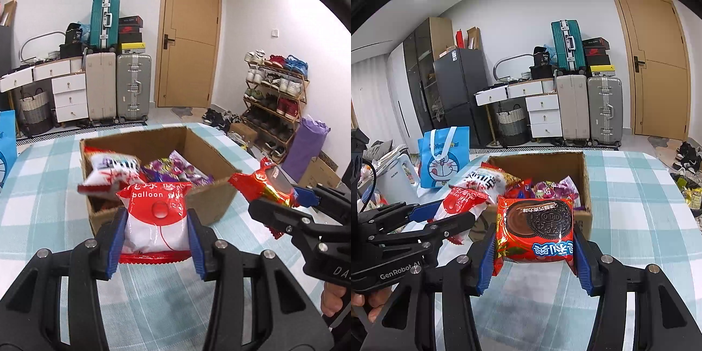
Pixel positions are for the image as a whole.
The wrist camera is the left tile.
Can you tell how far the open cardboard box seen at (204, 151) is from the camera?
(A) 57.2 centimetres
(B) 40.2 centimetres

(B)

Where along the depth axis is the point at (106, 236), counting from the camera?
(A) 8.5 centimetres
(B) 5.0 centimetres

(A)

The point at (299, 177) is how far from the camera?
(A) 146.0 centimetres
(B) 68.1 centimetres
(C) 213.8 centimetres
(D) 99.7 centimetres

(A)

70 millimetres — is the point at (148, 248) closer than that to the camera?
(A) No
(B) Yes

(A)

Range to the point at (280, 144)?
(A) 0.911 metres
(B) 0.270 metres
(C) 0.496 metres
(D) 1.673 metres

(D)

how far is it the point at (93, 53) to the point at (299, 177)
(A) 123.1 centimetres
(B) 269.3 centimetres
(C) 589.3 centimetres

(B)

